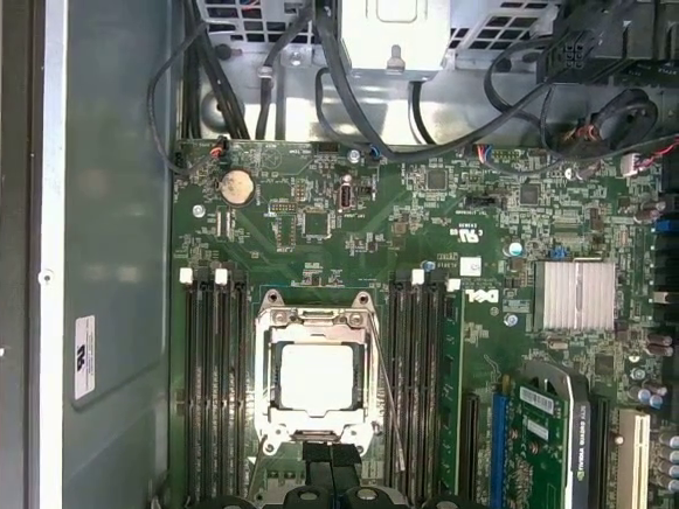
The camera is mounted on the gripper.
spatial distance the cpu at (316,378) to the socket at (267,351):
3.5 cm
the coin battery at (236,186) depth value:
28.1 cm
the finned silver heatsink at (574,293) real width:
4.7 cm
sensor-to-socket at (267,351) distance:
28.8 cm
